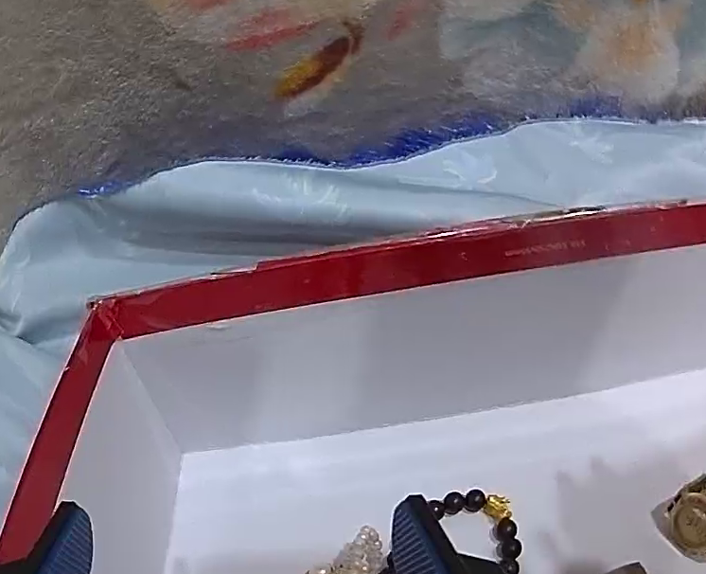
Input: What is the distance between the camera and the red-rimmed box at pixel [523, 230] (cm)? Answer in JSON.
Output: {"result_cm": 19.2}
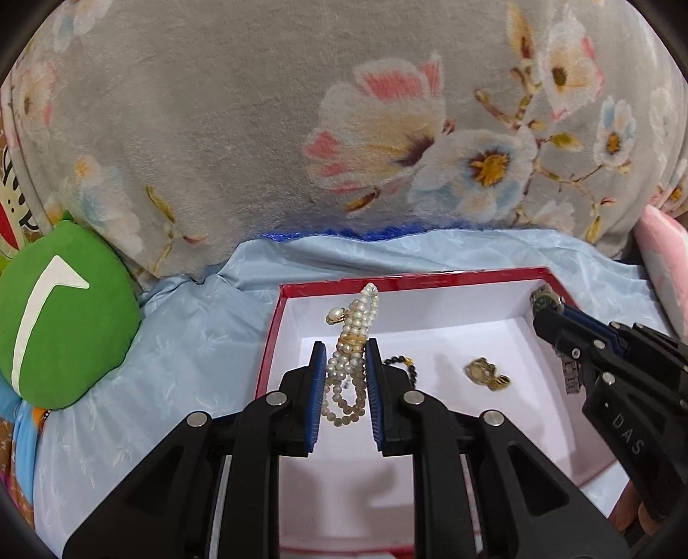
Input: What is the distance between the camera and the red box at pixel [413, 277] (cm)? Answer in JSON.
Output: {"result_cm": 26.9}
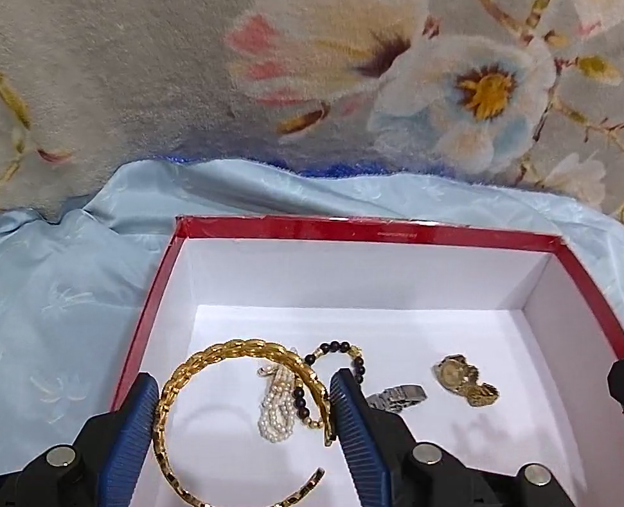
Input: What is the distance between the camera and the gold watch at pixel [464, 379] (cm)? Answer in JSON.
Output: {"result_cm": 28.0}
